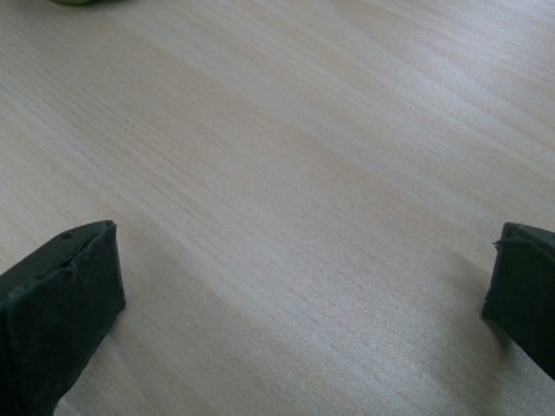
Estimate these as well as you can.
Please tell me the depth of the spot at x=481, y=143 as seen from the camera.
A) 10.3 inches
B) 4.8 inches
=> B
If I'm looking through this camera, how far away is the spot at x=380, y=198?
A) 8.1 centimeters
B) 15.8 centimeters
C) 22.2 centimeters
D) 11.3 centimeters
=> D
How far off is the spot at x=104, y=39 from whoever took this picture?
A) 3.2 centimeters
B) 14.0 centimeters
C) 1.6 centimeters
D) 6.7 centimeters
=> B
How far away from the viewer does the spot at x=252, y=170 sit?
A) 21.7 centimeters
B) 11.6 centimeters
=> B
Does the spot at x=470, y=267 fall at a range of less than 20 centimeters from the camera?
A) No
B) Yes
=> B
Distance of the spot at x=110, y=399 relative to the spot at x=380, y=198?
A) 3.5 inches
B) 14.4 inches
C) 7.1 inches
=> A
